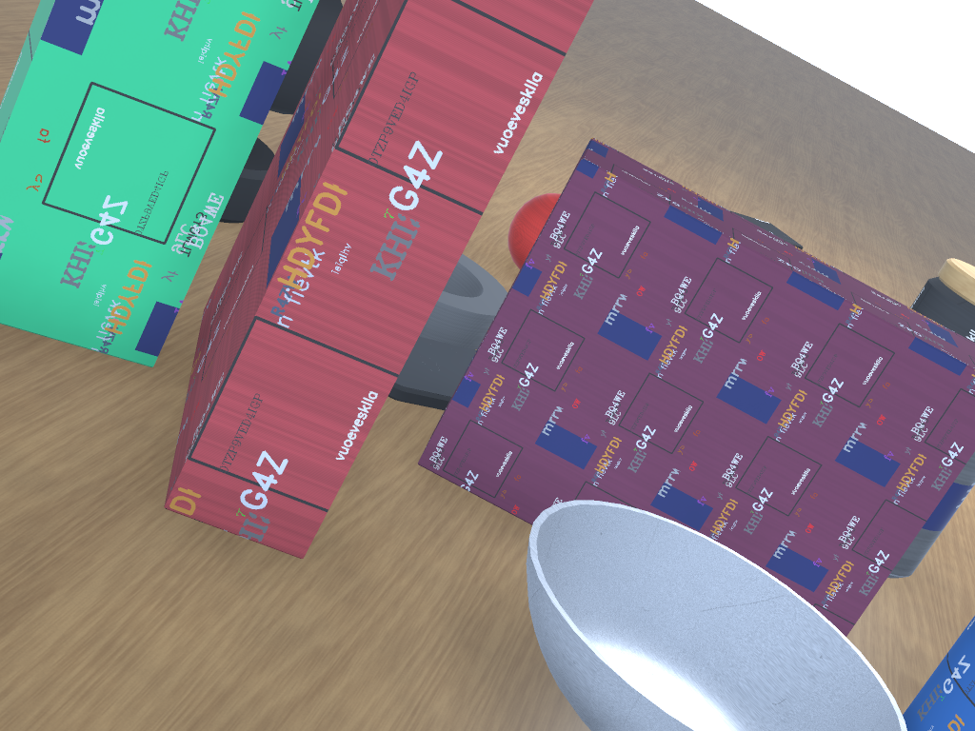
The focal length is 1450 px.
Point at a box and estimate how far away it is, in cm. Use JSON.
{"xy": [711, 388], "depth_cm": 64.2}
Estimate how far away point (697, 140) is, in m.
2.051
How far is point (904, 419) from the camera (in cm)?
63.4
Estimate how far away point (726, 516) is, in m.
0.659
